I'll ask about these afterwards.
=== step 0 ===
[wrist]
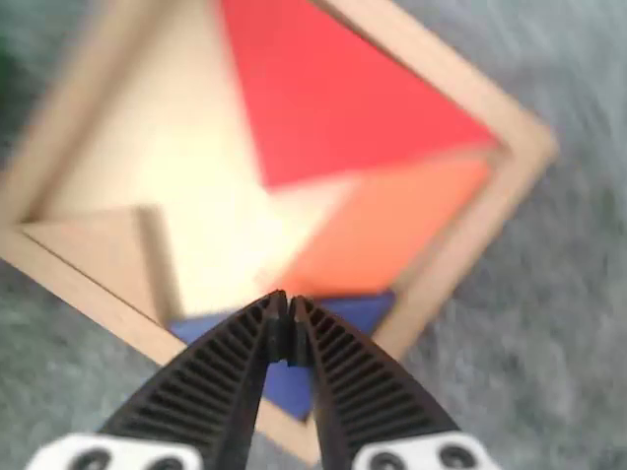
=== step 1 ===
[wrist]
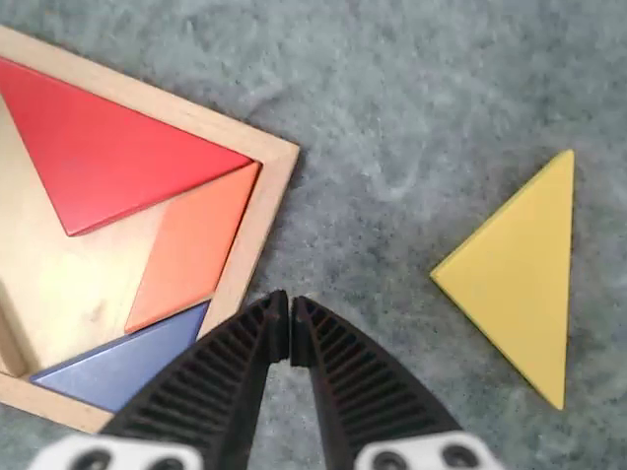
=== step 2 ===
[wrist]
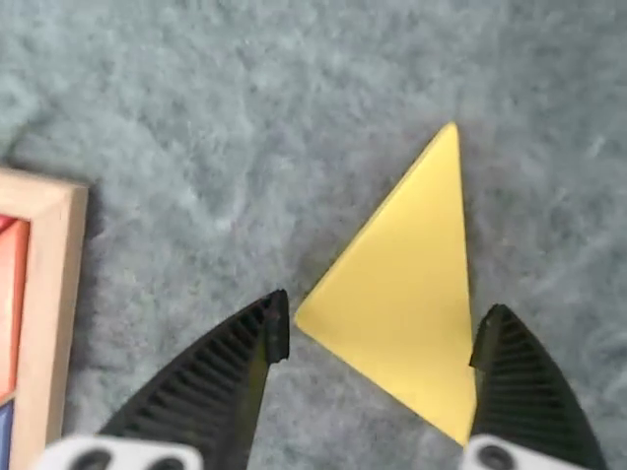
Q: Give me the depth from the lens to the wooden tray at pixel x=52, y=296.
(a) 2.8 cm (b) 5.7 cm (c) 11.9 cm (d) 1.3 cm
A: (c)
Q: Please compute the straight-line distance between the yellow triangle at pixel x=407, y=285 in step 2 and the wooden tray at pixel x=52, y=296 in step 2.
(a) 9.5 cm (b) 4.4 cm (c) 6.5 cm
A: (a)
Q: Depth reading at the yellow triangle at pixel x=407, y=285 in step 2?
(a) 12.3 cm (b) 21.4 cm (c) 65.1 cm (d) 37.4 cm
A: (a)
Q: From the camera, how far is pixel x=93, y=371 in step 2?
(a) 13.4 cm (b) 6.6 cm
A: (a)
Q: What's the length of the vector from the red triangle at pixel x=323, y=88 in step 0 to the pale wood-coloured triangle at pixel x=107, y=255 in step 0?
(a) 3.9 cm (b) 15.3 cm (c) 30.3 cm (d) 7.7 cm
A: (d)
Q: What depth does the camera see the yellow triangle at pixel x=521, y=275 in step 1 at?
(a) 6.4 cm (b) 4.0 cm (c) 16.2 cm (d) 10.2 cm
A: (c)
